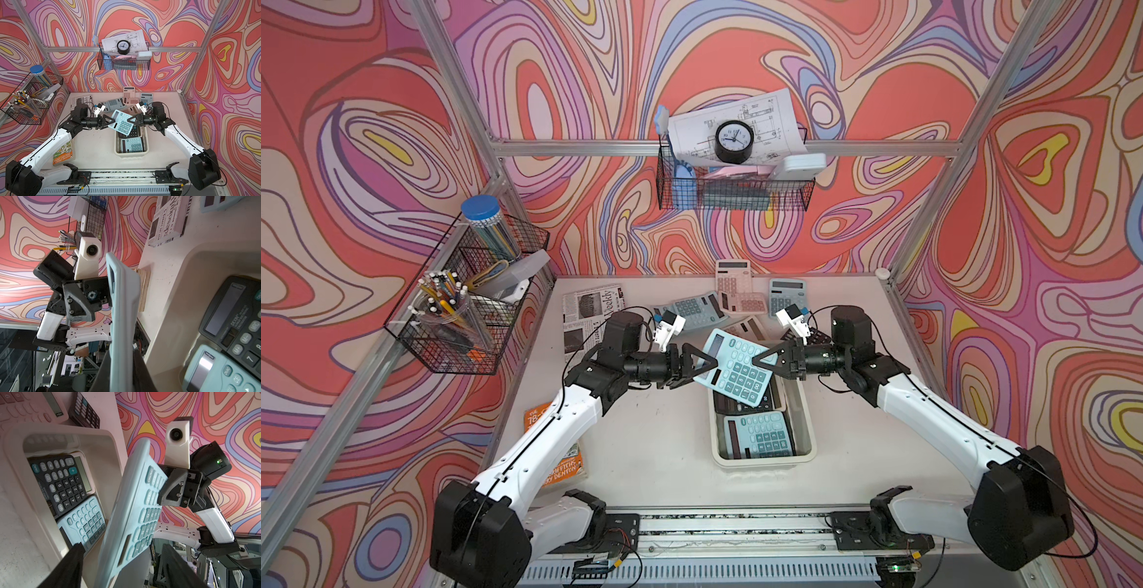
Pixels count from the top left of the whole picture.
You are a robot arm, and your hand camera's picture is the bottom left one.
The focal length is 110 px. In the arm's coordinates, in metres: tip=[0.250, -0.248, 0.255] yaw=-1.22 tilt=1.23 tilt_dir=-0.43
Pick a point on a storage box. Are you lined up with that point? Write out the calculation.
Storage box: at (15, 447)
Where the gripper would land if lowered vertically: (58, 541)
Offset right in the picture ≈ -0.059 m
Offset up in the picture ≈ 0.089 m
Picture right, in the arm's axes = (cos(yaw), sin(yaw)) = (cos(-1.22), sin(-1.22)) = (0.344, -0.939)
Picture up, in the arm's axes = (-sin(yaw), cos(yaw)) = (0.939, 0.344)
Move = offset right × picture right + offset up × picture up = -0.059 × (0.344, -0.939) + 0.089 × (0.939, 0.344) = (0.063, 0.086) m
Goal = tip + move = (0.250, -0.248) + (0.063, 0.086) = (0.313, -0.162) m
Distance to move = √(0.063² + 0.086²) = 0.107 m
Lined up (within 0.02 m)? 0.107 ≥ 0.02, so no
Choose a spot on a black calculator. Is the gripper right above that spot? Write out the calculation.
Black calculator: at (63, 483)
Where the gripper would land if lowered vertically: (58, 541)
Offset right in the picture ≈ 0.050 m
Offset up in the picture ≈ 0.097 m
Picture right, in the arm's axes = (cos(yaw), sin(yaw)) = (cos(-1.22), sin(-1.22)) = (0.344, -0.939)
Picture up, in the arm's axes = (-sin(yaw), cos(yaw)) = (0.939, 0.344)
Move = offset right × picture right + offset up × picture up = 0.050 × (0.344, -0.939) + 0.097 × (0.939, 0.344) = (0.108, -0.014) m
Goal = tip + move = (0.250, -0.248) + (0.108, -0.014) = (0.358, -0.262) m
Distance to move = √(0.108² + (-0.014)²) = 0.109 m
Lined up (within 0.02 m)? 0.109 ≥ 0.02, so no
